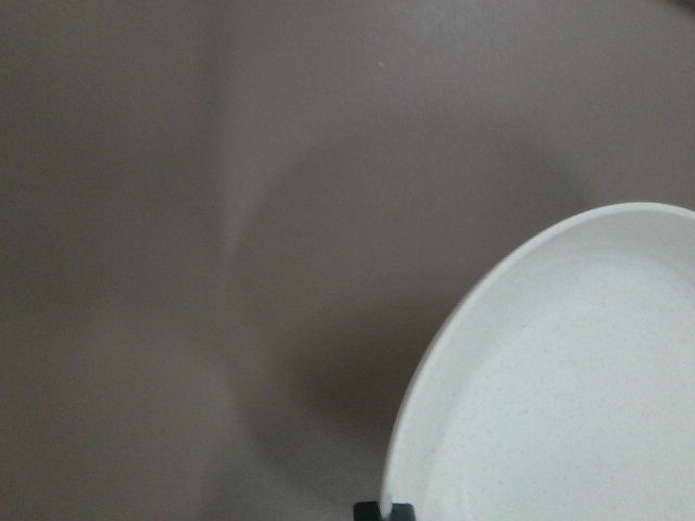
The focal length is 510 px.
- depth at the surface at (243, 485) (cm): 22.4
- depth at the surface at (672, 355) (cm): 20.2
- depth at the surface at (198, 408) (cm): 21.6
